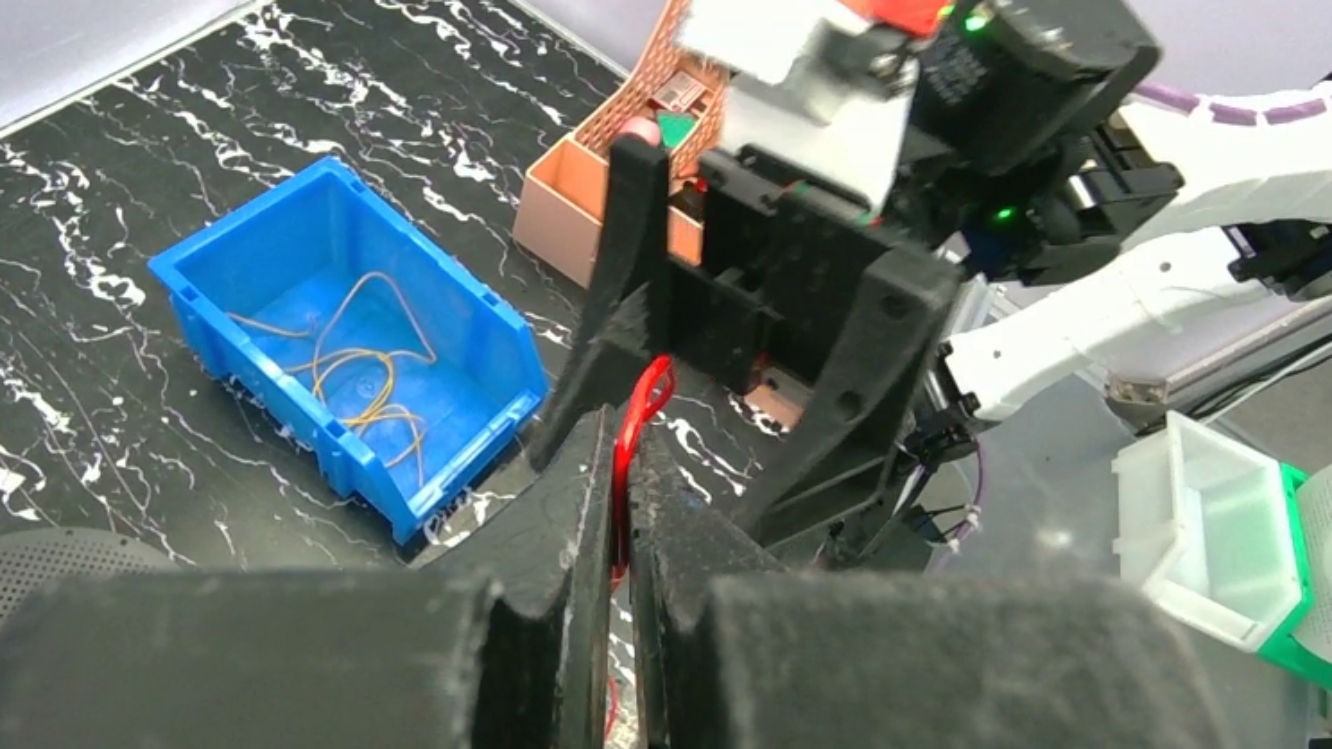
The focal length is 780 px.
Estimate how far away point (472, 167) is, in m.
0.76
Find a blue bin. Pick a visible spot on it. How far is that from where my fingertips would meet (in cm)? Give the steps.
Where the fingertips would meet: pixel (617, 420), depth ≈ 14.9 cm
Blue bin: pixel (271, 267), depth ≈ 59.5 cm
Ahead = object depth − fingertip depth = 59.5 − 14.9 = 44.6 cm
Right of the fingertips ≈ -27.3 cm
Down from the fingertips ≈ -6.4 cm
Straight-line distance = √(ahead² + right² + down²) = √(44.6² + (-27.3)² + (-6.4)²) = 52.7 cm
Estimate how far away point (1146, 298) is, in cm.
50.6
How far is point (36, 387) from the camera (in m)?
0.55
